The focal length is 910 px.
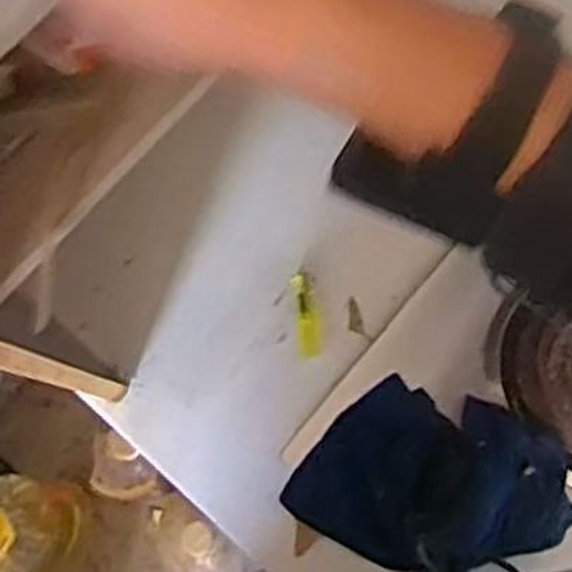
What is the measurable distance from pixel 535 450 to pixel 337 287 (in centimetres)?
23.1

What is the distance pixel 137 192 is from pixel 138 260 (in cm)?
6.8

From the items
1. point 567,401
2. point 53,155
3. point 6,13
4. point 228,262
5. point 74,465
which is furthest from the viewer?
point 74,465

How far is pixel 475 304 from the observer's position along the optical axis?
3.692 feet

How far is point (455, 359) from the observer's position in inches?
44.34

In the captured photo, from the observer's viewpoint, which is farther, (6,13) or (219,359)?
(219,359)

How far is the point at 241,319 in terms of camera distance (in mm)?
871

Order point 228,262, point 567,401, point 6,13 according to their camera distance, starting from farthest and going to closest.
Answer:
1. point 228,262
2. point 567,401
3. point 6,13

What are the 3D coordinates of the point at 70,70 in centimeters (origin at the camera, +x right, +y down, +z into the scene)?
(-12.8, -12.9, 53.8)

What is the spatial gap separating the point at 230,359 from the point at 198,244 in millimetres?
120

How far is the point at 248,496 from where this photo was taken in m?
0.85

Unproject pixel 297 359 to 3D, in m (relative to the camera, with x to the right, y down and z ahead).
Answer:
(0.011, 0.067, 0.868)

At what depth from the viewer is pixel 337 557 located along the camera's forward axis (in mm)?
837

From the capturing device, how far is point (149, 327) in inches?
36.25

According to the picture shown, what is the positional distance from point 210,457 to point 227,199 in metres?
0.24

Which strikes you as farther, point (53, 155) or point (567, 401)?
point (567, 401)

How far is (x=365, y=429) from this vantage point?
0.82 metres

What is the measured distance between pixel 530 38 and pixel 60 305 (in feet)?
2.08

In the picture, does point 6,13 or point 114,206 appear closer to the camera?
point 6,13

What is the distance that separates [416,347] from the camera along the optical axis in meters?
1.13

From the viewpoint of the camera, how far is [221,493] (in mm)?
849

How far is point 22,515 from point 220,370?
878 millimetres

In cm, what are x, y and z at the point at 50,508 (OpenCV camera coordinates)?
(-39.2, 36.8, 162.2)
